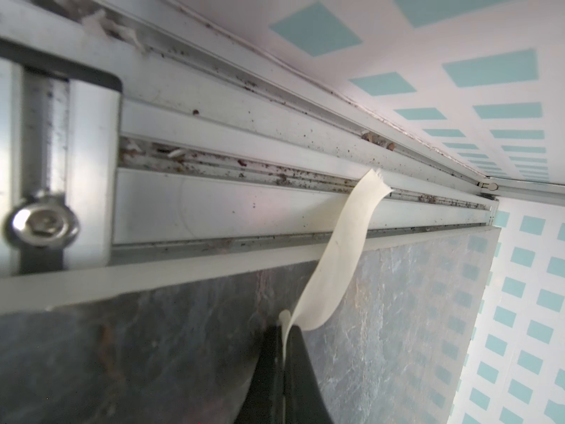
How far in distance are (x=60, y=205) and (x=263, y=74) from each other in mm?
97

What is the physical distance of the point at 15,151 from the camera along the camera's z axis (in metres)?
0.05

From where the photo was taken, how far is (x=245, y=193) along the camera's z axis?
9.5cm

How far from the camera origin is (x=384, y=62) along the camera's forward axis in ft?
0.36

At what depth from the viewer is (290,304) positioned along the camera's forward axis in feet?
0.33

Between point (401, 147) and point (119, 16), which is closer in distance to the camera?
point (119, 16)

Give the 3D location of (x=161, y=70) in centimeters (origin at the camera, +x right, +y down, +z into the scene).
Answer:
(-4.5, -4.9, 8.6)

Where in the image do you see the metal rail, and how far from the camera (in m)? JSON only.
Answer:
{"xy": [233, 205], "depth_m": 0.092}

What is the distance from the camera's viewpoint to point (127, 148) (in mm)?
70

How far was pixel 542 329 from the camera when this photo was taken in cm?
45.0

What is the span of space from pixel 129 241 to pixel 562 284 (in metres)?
0.67

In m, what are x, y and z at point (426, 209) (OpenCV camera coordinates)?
(0.137, -0.003, 0.225)

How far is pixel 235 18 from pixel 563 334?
68.6cm

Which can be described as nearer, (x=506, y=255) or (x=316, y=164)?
(x=316, y=164)

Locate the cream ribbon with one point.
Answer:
(340,249)

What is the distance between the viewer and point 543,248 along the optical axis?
447 millimetres

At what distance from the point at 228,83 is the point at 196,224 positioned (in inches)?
2.46

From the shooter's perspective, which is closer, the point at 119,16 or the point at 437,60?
the point at 119,16

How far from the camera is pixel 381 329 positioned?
17.2 cm
